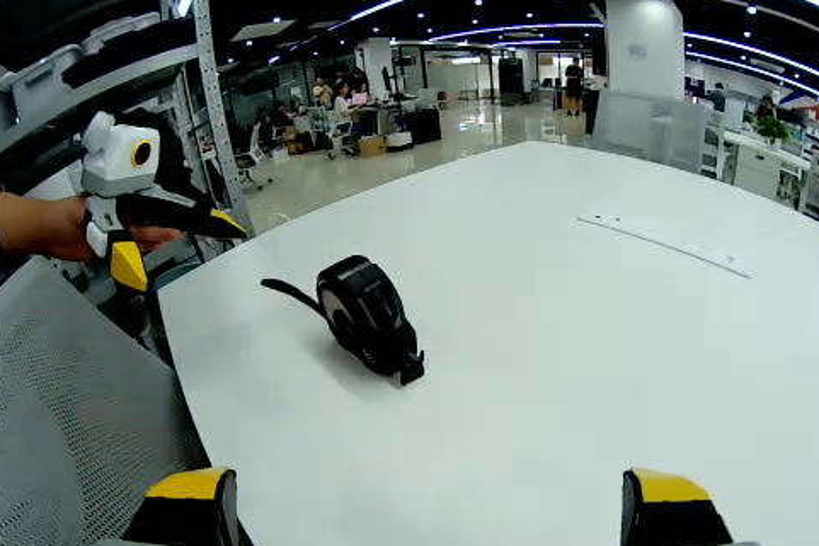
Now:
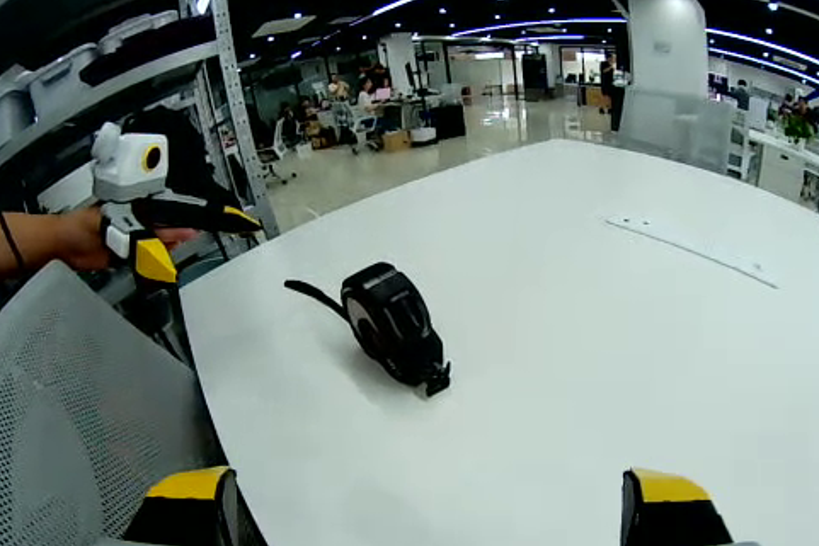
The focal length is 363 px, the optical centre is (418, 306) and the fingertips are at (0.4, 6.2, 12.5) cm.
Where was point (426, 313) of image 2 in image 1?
[399, 303]
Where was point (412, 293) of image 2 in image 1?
[386, 283]
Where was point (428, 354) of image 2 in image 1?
[402, 344]
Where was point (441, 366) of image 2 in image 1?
[415, 355]
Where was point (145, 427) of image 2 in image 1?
[127, 425]
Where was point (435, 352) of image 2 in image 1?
[408, 342]
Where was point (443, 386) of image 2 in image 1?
[417, 375]
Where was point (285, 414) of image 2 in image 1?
[264, 408]
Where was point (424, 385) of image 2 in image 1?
[398, 374]
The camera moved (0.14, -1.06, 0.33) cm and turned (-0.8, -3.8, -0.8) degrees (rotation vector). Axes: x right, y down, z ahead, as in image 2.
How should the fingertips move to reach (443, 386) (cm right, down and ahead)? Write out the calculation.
Match in image 1: (417, 375)
Lens distortion: too large to triangulate
Depth ≈ 28.7 cm
Right of the camera ≈ 2.0 cm
Down from the camera ≈ 6.5 cm
From the fingertips = (right, down, depth) - fingertips = (2.0, 6.5, 28.7) - (0.4, 6.2, 12.5) = (1.6, 0.3, 16.2) cm
Between the fingers? no
